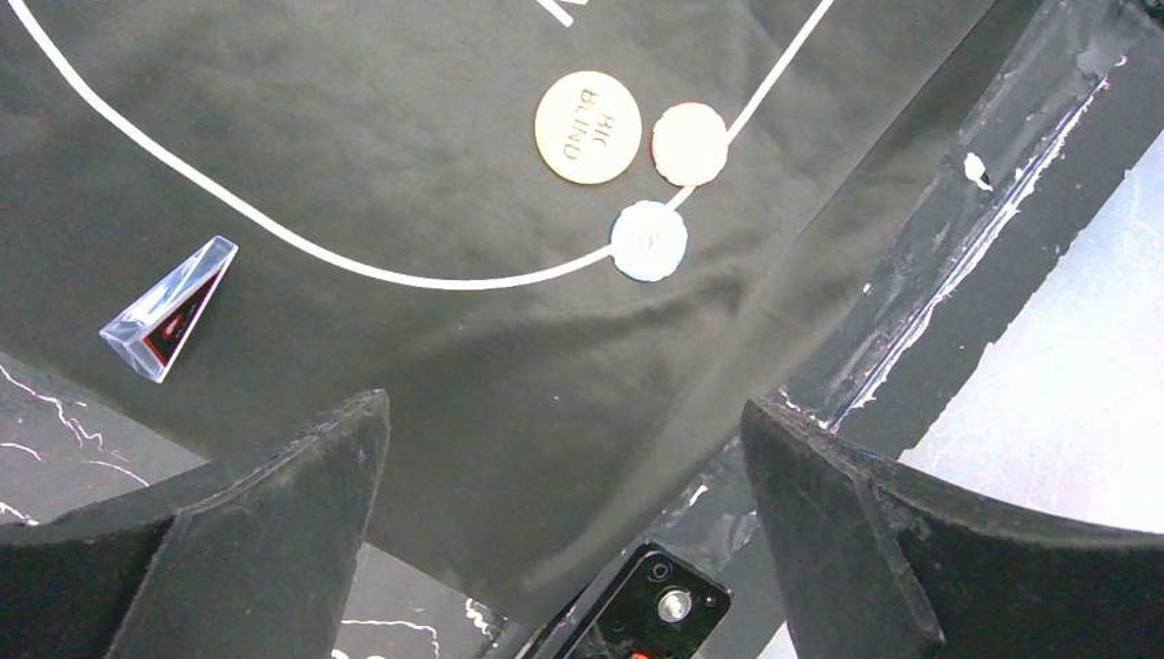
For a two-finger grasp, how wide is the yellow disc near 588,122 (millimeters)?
50 millimetres.
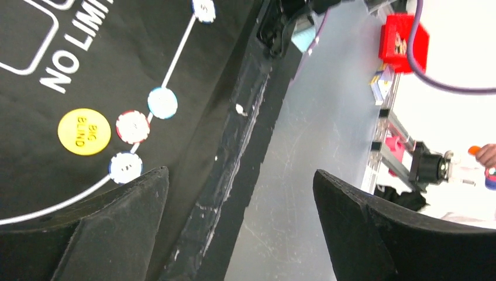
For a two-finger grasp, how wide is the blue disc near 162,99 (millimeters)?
38 millimetres.
